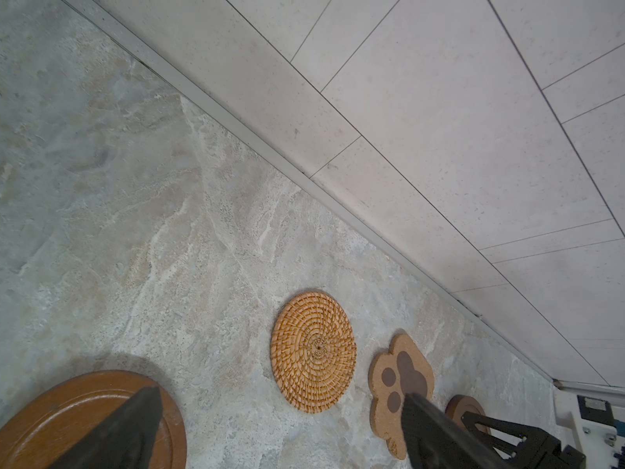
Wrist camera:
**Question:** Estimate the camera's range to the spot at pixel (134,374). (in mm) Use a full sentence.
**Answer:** The camera sees the spot at pixel (134,374) at a depth of 163 millimetres.

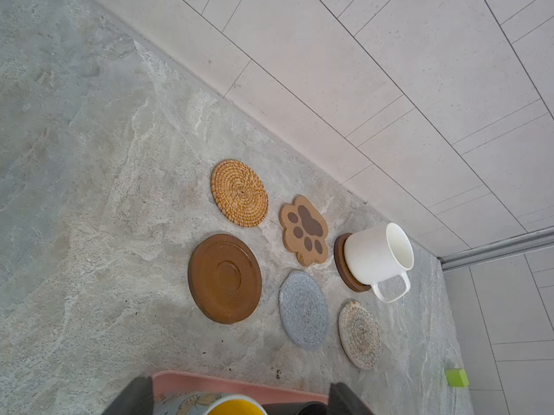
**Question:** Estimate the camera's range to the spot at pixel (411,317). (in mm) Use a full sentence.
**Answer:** The camera sees the spot at pixel (411,317) at a depth of 678 millimetres.

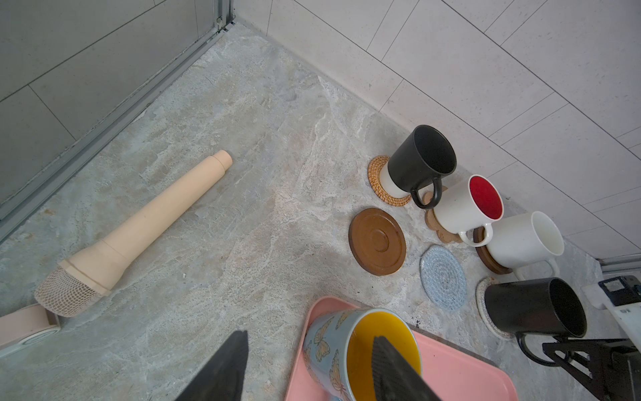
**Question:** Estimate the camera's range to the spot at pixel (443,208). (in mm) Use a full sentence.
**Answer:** The camera sees the spot at pixel (443,208) at a depth of 436 millimetres.

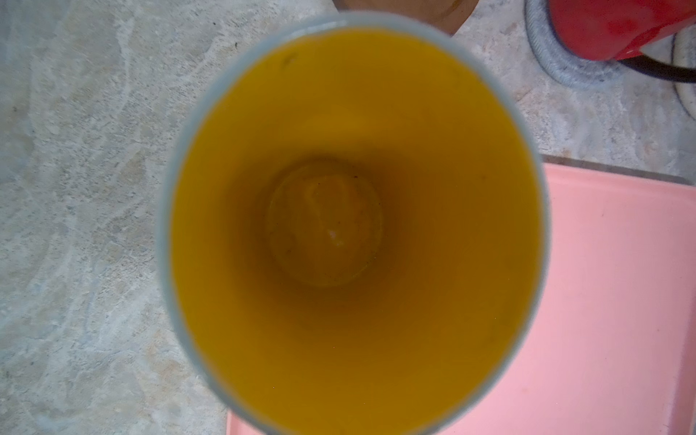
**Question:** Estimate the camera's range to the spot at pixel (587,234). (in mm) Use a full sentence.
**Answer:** The camera sees the spot at pixel (587,234) at a depth of 193 millimetres.

